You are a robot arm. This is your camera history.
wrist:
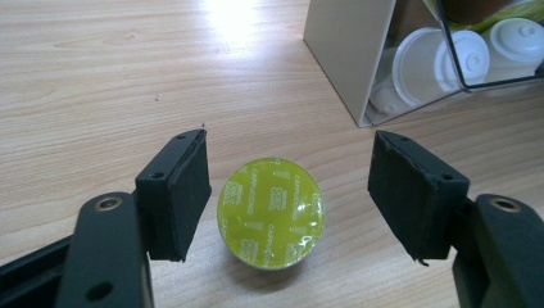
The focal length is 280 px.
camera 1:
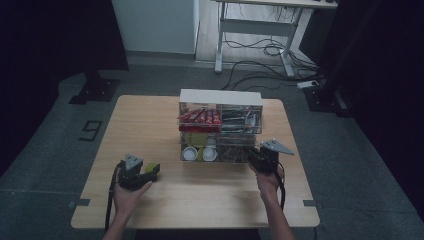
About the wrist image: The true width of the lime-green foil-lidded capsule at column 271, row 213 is 2.1 inches.
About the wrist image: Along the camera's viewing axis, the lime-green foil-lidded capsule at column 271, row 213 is 5.3 inches out.
